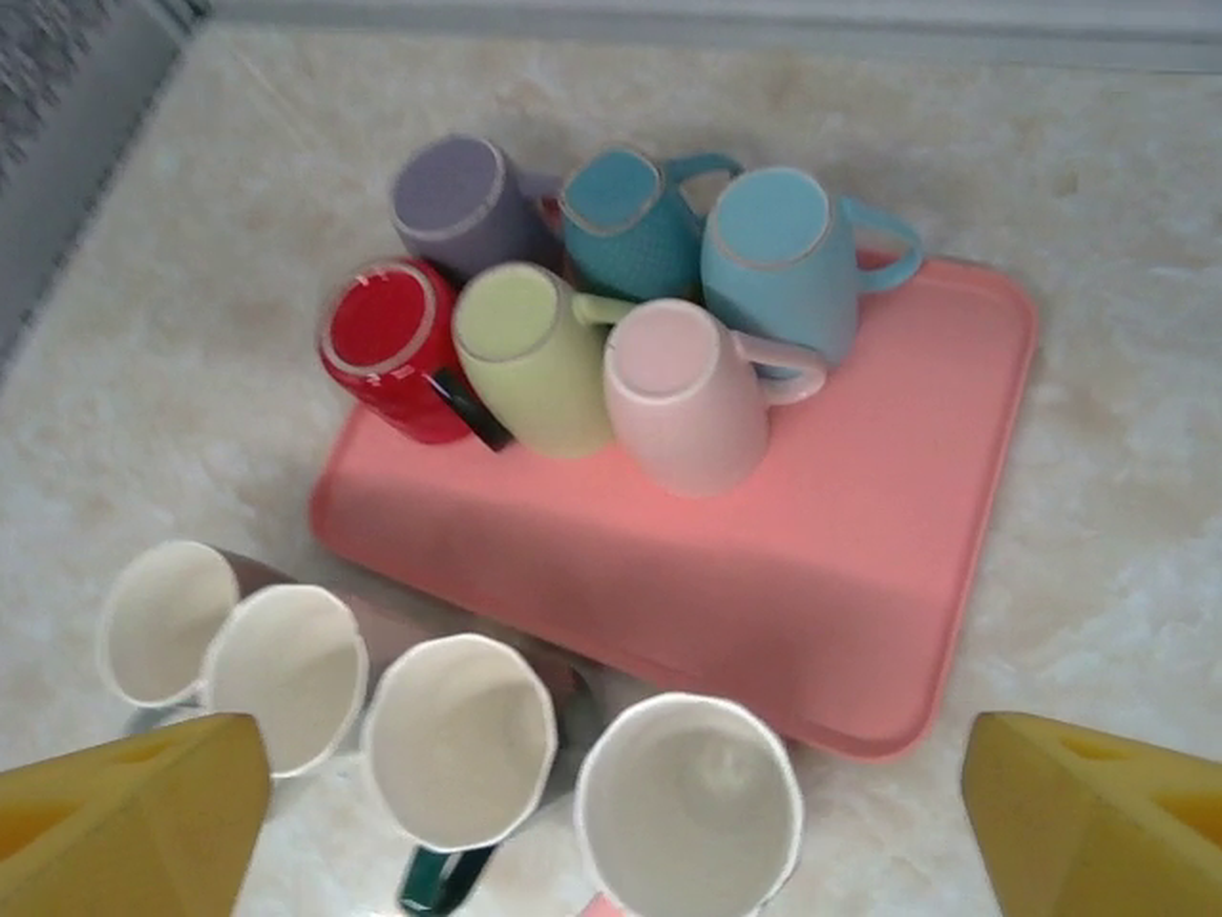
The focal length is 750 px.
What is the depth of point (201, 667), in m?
0.412
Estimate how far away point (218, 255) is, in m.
0.588
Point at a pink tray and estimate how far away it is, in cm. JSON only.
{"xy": [804, 593], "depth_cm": 38.9}
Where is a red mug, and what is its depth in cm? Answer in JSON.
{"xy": [384, 329], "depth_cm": 40.6}
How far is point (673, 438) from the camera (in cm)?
35.2
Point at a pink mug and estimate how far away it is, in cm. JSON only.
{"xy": [690, 400], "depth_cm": 33.1}
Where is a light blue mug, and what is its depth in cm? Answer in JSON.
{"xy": [783, 277], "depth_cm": 33.9}
